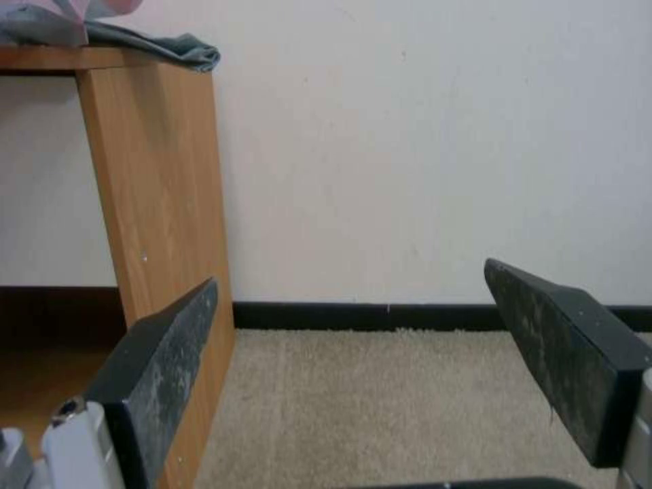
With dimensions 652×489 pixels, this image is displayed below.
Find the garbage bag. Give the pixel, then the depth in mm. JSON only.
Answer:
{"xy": [170, 47], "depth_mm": 315}

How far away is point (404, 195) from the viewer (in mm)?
677

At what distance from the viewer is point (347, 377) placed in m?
0.672

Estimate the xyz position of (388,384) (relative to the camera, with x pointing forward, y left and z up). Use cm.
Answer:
(66.6, -11.9, -20.9)

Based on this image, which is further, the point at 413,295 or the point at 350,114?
the point at 413,295

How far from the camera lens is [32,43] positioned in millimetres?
247

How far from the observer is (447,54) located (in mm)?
592

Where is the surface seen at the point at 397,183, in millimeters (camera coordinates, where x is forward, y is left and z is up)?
(667, -138, 93)

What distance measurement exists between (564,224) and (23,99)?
0.863 m

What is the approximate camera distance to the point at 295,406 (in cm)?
61.5

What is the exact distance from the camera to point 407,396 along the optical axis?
2.117ft

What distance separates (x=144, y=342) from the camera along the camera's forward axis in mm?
88

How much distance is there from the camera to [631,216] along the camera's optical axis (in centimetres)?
69.7

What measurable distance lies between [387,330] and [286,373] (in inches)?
9.85

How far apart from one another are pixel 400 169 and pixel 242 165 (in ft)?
1.010

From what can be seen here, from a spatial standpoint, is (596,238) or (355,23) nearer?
(355,23)

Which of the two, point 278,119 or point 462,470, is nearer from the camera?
point 462,470

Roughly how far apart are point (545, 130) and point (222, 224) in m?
0.635
